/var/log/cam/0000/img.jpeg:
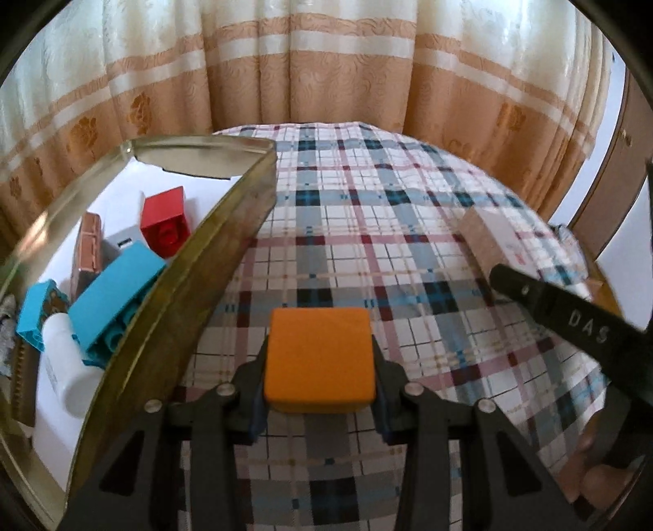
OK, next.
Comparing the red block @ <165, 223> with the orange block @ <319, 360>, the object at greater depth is the red block.
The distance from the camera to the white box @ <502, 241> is 0.144 m.
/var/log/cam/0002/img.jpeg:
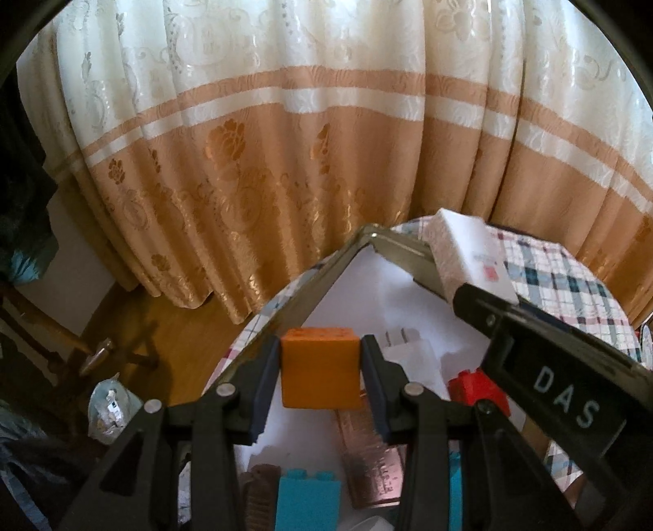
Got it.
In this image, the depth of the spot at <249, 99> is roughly 0.336 m.
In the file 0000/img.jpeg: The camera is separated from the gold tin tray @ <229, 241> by 0.135 m.
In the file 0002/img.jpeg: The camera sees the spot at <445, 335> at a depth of 0.179 m.
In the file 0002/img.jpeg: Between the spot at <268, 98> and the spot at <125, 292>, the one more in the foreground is the spot at <268, 98>.
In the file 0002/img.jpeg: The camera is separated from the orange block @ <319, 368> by 0.115 m.
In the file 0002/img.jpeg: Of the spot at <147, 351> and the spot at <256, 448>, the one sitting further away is the spot at <147, 351>.
